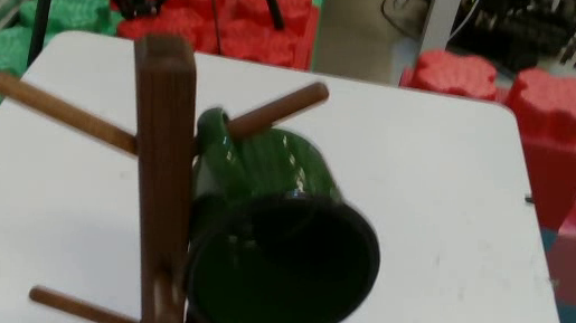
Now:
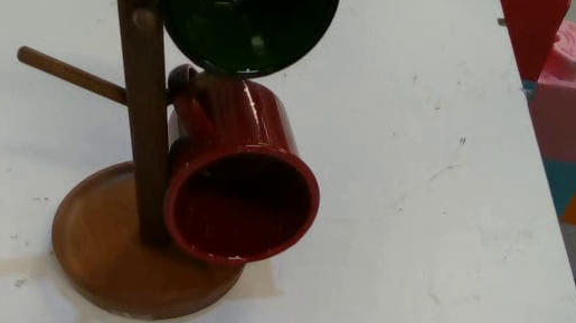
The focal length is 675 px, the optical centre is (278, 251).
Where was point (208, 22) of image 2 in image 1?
[234, 271]
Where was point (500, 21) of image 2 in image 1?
[528, 200]
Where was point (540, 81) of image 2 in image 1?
[561, 230]
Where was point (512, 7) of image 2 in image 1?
[537, 165]
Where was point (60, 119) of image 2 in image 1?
[73, 286]
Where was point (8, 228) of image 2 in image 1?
out of view
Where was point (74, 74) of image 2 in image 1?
[89, 311]
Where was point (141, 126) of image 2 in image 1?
out of view
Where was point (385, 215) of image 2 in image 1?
out of view
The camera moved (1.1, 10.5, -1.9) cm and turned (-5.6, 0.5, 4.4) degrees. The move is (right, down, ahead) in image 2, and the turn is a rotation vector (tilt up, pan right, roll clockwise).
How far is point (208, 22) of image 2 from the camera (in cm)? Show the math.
In image 1: (234, 271)
Lens distortion: small
Without the rotation = (234, 271) rotated by (5.6, -0.5, -4.4) degrees = (227, 209)
Disparity in y = 209 − 22 = 187 px
Pixels from centre = 209 − 251 = -42 px
Depth = (focal length × move down − pixels from centre × move ahead) ÷ disparity = (675 × 10.5 − (-42) × (-1.9)) ÷ 187 = (7087.5 − 79.8) ÷ 187 = 7007.7 ÷ 187 = 37.5 cm
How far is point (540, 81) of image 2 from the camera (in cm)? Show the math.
In image 1: (561, 230)
Lens distortion: small
Without the rotation = (561, 230) rotated by (5.6, -0.5, -4.4) degrees = (552, 142)
Disparity in y = 142 − 81 = 61 px
Pixels from centre = 142 − 251 = -109 px
Depth = (focal length × move down − pixels from centre × move ahead) ÷ disparity = (675 × 10.5 − (-109) × (-1.9)) ÷ 61 = (7087.5 − 207.1) ÷ 61 = 6880.4 ÷ 61 = 112.8 cm
